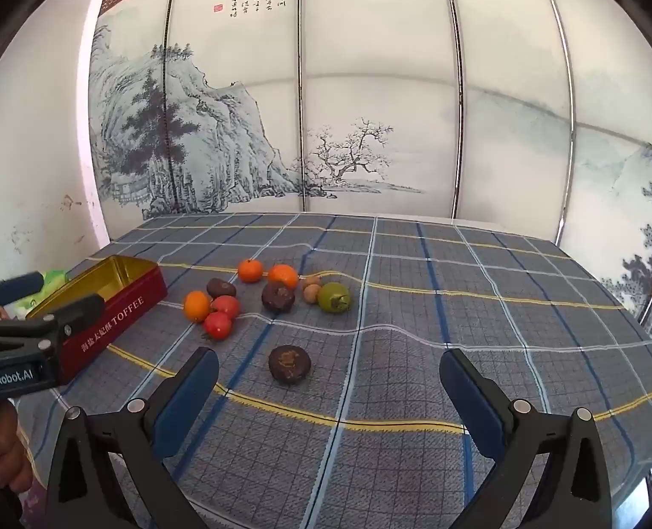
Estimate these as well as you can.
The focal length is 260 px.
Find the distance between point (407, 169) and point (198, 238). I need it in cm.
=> 62.7 cm.
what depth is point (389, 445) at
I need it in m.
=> 0.162 m.
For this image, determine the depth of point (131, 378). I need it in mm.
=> 207 mm.
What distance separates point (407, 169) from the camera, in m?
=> 0.752 m.
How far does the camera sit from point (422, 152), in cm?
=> 71.6 cm.
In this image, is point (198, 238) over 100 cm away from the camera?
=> Nope.
